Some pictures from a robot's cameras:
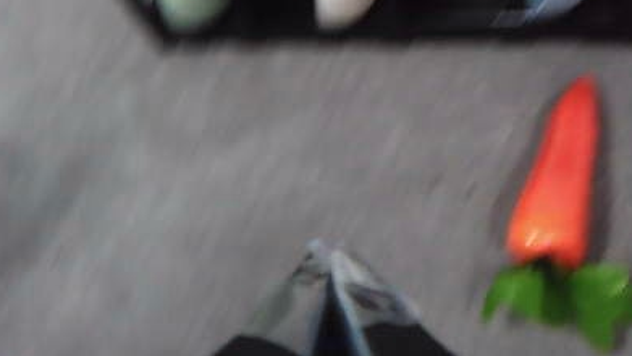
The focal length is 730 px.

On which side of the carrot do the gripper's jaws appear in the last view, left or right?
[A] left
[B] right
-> [A]
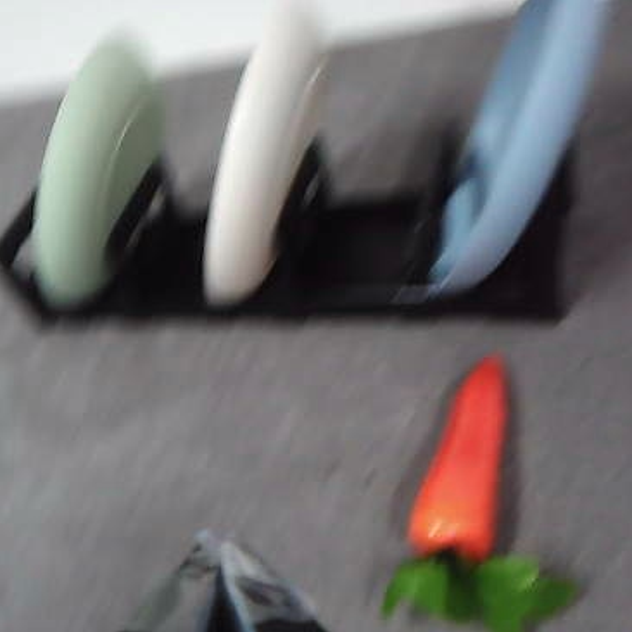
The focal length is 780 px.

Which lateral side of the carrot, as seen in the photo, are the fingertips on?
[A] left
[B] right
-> [A]
